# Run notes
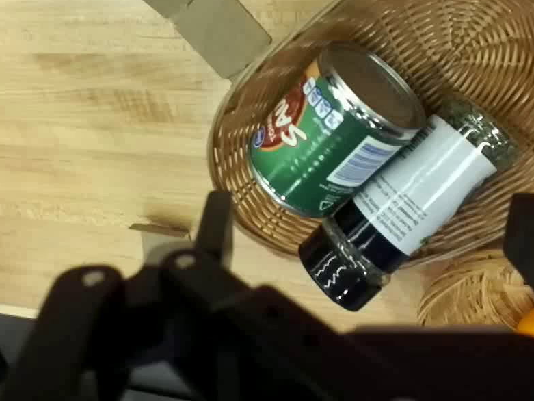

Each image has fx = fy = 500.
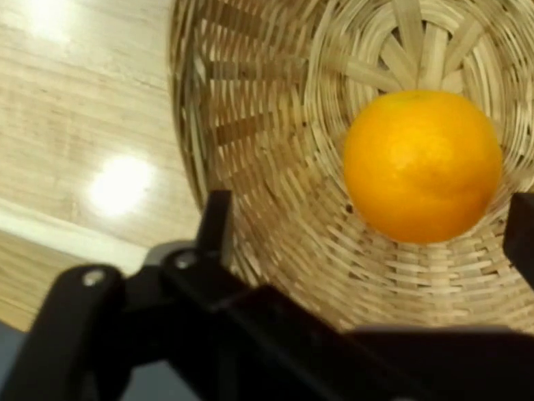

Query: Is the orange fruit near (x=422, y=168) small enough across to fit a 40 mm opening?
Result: Nope.
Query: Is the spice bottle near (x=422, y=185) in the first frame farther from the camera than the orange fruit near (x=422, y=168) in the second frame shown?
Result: Yep.
